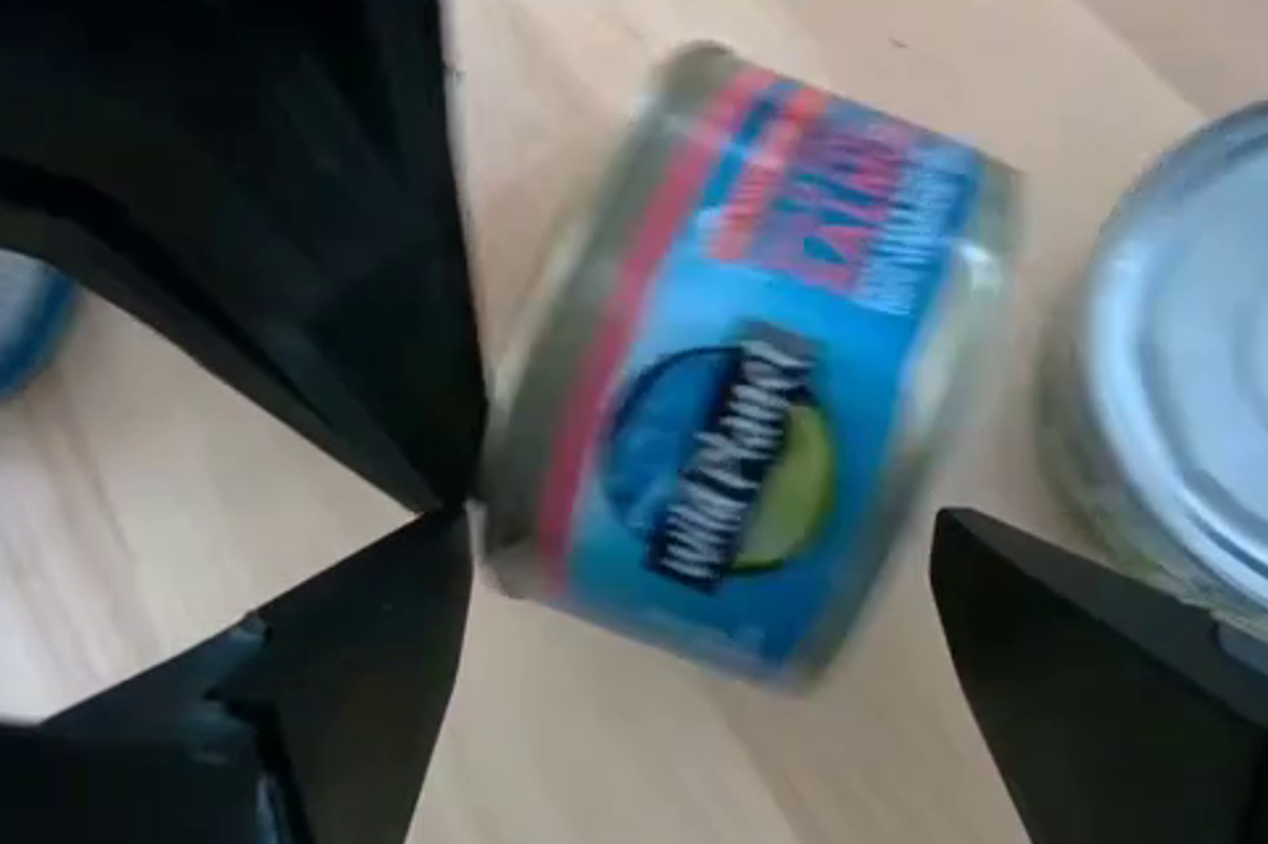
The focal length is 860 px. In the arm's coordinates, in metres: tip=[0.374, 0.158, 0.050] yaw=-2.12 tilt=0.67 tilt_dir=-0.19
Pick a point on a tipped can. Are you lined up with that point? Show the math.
Tipped can: pixel (744, 354)
Where the gripper would land if lowered straight down: (709, 540)
Gap right in the picture ≈ 0.008 m
Gap up in the picture ≈ 0.017 m
Picture right, in the arm's axes = (cos(yaw), sin(yaw)) = (cos(-2.12), sin(-2.12)) = (-0.522, -0.853)
Picture up, in the arm's axes = (-sin(yaw), cos(yaw)) = (0.853, -0.522)
Move = gap right · picture right + gap up · picture up = 0.008 · (-0.522, -0.853) + 0.017 · (0.853, -0.522) = (0.010, -0.016) m
Goal = tip + move = (0.374, 0.158) + (0.010, -0.016) = (0.384, 0.142) m
Distance to move = √(0.010² + (-0.016)²) = 0.019 m
Lined up (within 0.02 m)? 0.019 < 0.02, so yes
